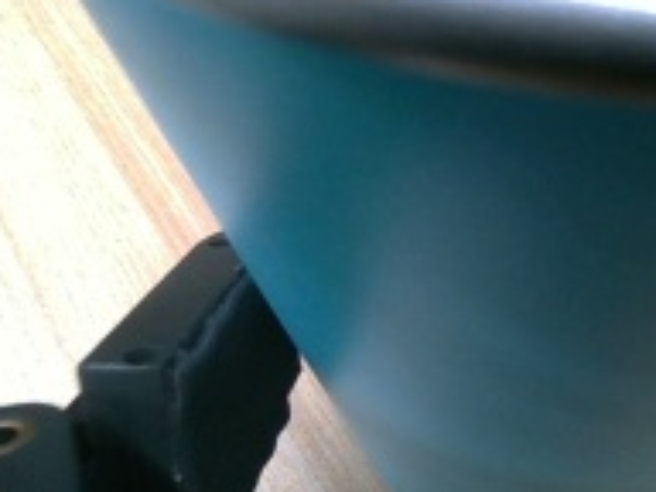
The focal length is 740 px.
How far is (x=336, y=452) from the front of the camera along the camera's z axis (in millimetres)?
129

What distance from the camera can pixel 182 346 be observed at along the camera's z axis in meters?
0.072

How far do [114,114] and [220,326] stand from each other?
121mm

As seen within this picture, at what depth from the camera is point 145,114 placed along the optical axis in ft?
0.604

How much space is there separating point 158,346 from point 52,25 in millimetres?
161

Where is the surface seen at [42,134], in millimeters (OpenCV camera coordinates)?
(-63, -26, 185)

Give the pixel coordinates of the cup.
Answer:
[582,309]

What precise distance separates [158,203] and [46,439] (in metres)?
0.105

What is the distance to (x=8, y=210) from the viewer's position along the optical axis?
0.173 metres

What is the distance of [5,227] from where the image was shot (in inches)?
6.71

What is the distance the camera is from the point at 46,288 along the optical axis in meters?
0.160

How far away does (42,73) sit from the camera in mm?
197

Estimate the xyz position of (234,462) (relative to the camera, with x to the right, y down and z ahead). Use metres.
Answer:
(-0.009, 0.022, 0.079)

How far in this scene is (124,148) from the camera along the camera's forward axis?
0.179m
